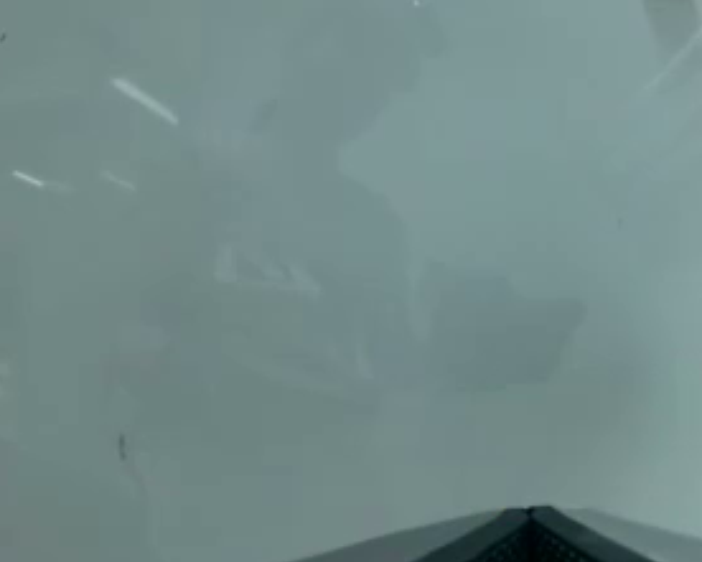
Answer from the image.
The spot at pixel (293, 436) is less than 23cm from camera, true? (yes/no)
Yes.
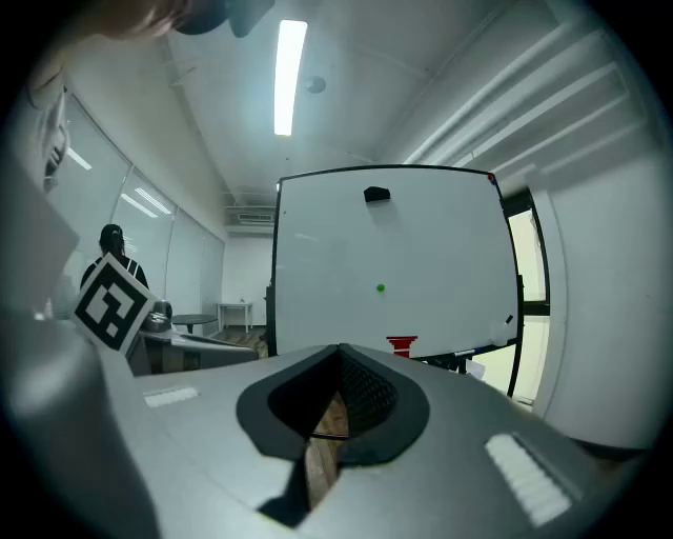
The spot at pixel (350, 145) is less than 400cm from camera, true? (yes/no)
Yes.
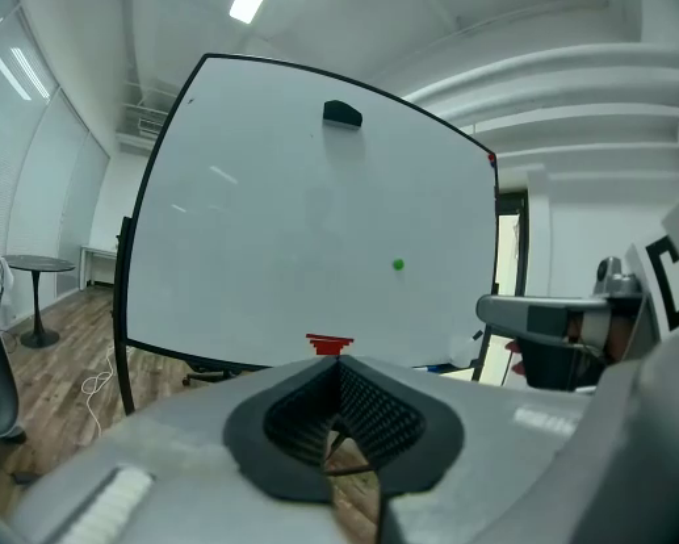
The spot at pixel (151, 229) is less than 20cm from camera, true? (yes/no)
No.
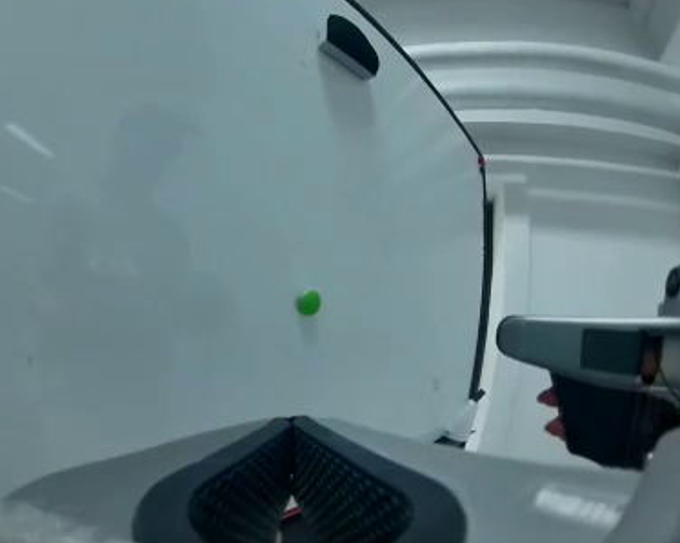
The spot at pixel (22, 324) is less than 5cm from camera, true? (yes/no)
No.
